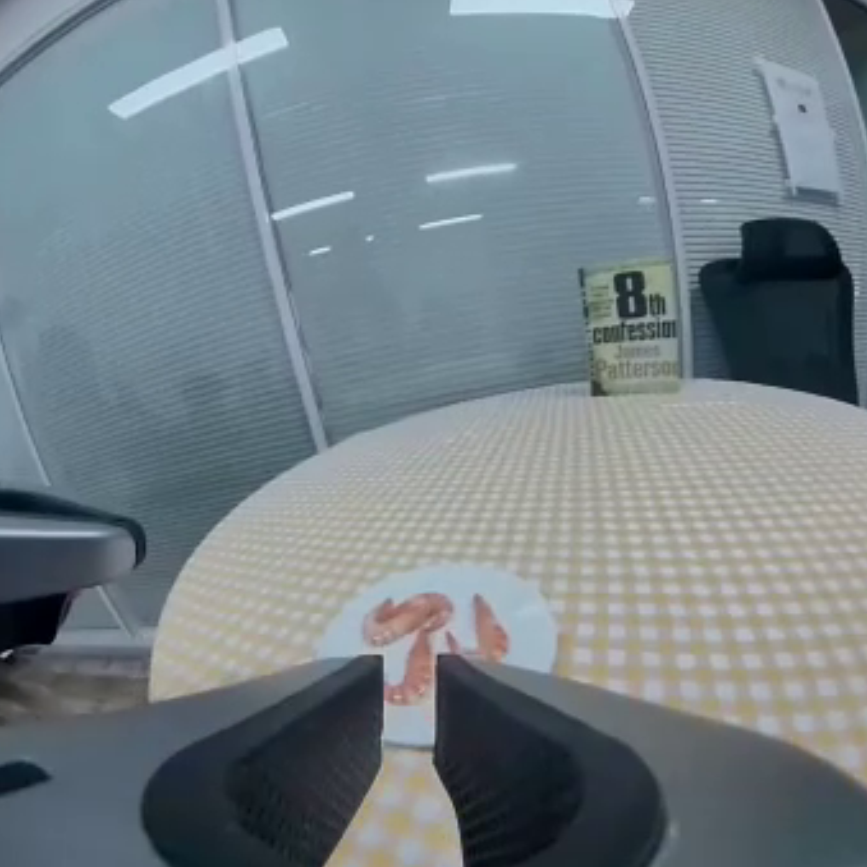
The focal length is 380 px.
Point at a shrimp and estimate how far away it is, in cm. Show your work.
Pixel: (430, 615)
Opposite edges: (364, 627), (451, 605)
Size in the image = sqrt((451 - 364)**2 + (627 - 605)**2) = 90 px
Real size ~ 6.3 cm
Depth = focal length * real size / size in the image = 380 * 6.3 / 90 = 26.6 cm
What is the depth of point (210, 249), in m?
0.90
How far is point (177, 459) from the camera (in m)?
1.10
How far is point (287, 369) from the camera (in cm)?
101.1
